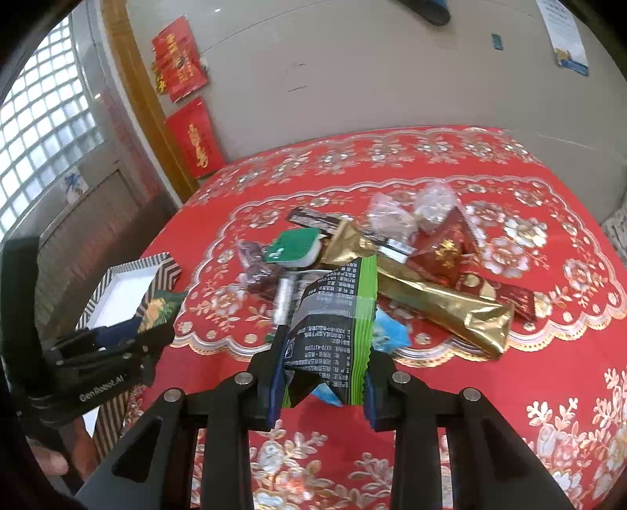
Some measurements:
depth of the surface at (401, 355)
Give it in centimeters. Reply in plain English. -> The camera sees the surface at (401, 355) at a depth of 16.8 centimeters.
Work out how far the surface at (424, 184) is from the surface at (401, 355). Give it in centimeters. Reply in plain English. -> Measured point to point, the surface at (424, 184) and the surface at (401, 355) are 25.8 centimeters apart.
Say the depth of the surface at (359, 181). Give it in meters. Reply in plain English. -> Measured from the camera, the surface at (359, 181) is 0.362 meters away.
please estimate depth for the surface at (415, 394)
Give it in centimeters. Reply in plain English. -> The estimated depth of the surface at (415, 394) from the camera is 6.5 centimeters.
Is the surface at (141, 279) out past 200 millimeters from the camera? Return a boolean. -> true
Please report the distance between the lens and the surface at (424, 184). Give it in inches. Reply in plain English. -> The range from the camera to the surface at (424, 184) is 12.4 inches.
